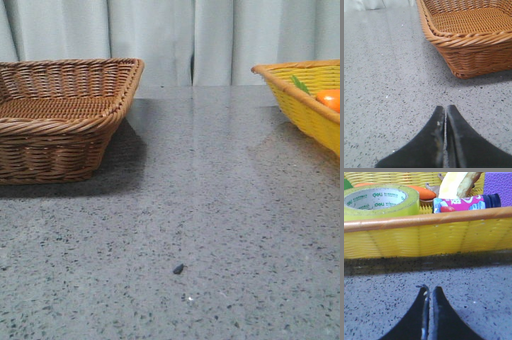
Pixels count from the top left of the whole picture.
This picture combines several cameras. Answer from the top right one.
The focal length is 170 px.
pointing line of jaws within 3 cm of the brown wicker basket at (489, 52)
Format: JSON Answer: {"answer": false}
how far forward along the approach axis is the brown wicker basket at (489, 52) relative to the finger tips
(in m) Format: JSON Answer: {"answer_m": 0.084}
